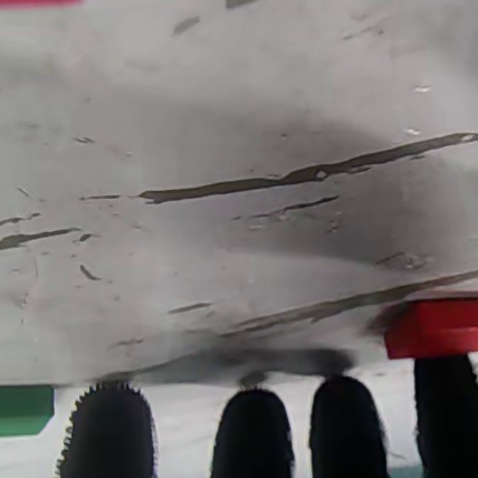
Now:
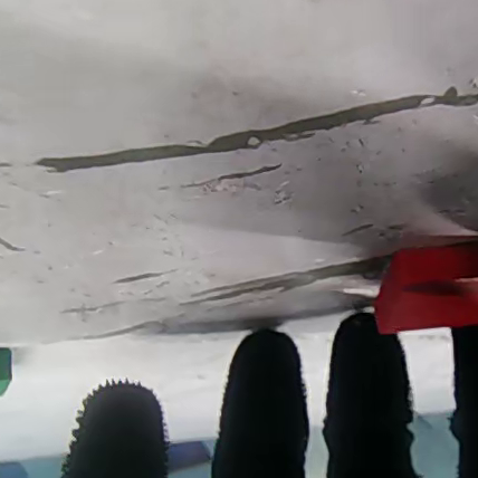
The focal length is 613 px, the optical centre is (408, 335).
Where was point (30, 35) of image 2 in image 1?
[170, 85]
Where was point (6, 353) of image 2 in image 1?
[49, 390]
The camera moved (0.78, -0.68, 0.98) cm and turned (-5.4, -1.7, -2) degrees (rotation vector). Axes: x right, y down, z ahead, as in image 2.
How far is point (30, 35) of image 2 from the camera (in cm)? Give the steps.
In image 1: (170, 85)
Lens distortion: small
Without the rotation = (170, 85) rotated by (5.4, 1.7, 2) degrees = (191, 10)
Shift in x = 191 - 30 = 161 px
Pixels from centre = 191 - 408 = -217 px
Depth = (focal length * move right - pixels from centre * move ahead) / shift = (613 * 0.78 - (-217) * 0.98) / 161 = (478.14 - (-212.66)) / 161 = 690.8 / 161 = 4.3 cm
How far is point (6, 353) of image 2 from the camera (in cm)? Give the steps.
In image 1: (49, 390)
Lens distortion: small
Without the rotation = (49, 390) rotated by (5.4, 1.7, 2) degrees = (73, 320)
Shift in x = 73 - 6 = 67 px
Pixels from centre = 73 - 408 = -335 px
Depth = (focal length * move right - pixels from centre * move ahead) / shift = (613 * 0.78 - (-335) * 0.98) / 67 = (478.14 - (-328.3)) / 67 = 806.44 / 67 = 12.0 cm
